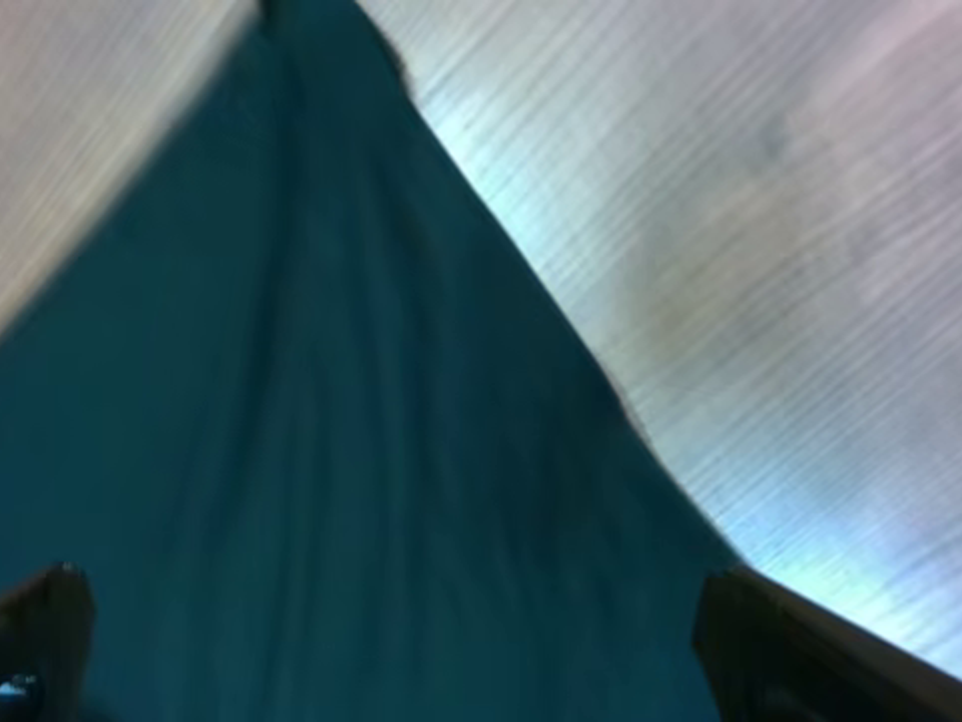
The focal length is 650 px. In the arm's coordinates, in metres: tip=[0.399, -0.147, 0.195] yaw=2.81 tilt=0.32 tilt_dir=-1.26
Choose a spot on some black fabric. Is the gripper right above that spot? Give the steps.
Black fabric: pixel (285, 422)
Going straight down, the gripper lands at: (484, 360)
Gap right in the image ≈ -0.094 m
Gap up in the image ≈ -0.034 m
Image right, in the arm's axes = (cos(yaw), sin(yaw)) = (cos(2.81), sin(2.81)) = (-0.946, 0.326)
Image up, in the arm's axes = (-sin(yaw), cos(yaw)) = (-0.326, -0.946)
Move = gap right × image right + gap up × image up = -0.094 × (-0.946, 0.326) + (-0.034) × (-0.326, -0.946) = (0.100, 0.002) m
Goal = tip + move = (0.399, -0.147) + (0.100, 0.002) = (0.499, -0.145) m
Length of the move = √(0.100² + 0.002²) = 0.100 m
Lined up (within 0.02 m)? 0.100 ≥ 0.02, so no
